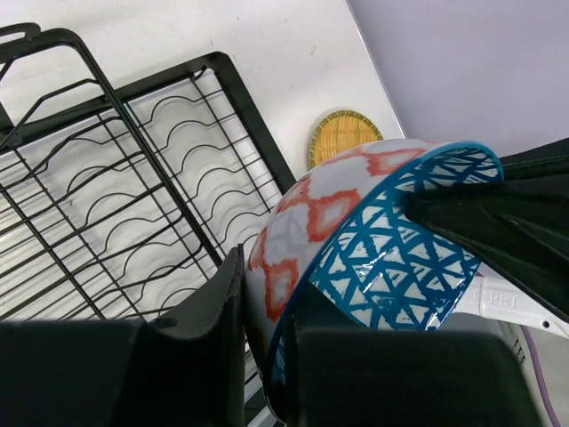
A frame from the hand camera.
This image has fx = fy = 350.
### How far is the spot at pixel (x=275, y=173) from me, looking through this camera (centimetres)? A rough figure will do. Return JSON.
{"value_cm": 50}

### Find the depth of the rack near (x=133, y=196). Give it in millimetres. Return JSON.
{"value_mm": 418}

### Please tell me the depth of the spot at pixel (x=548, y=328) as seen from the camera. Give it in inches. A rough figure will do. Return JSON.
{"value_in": 14}

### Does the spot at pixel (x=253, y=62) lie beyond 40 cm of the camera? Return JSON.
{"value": true}

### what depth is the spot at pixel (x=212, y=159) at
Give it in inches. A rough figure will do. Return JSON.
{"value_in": 19}

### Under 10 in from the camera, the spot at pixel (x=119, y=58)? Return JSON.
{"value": false}

